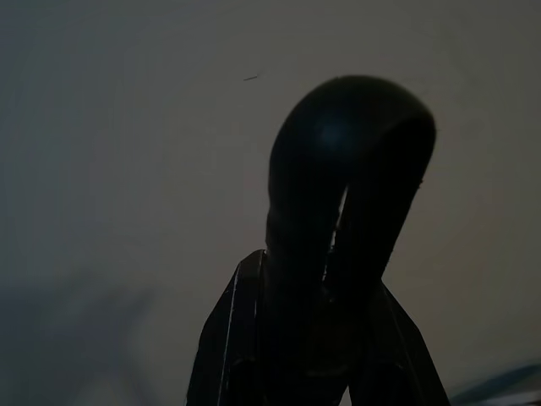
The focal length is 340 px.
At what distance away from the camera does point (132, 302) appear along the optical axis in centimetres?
28.9

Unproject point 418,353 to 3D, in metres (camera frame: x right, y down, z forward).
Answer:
(0.030, 0.031, 0.067)

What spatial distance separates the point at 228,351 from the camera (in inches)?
2.55

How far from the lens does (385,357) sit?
0.065 metres

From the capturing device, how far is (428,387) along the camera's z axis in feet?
0.208

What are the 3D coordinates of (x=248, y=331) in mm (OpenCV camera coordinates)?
(-4, 26, 67)

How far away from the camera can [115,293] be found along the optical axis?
27.8 centimetres

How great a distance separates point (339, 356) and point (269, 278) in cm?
2.1

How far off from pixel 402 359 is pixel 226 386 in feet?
0.111

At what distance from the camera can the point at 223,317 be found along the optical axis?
0.234 feet

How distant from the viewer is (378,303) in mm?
74

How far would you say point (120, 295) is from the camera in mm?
281
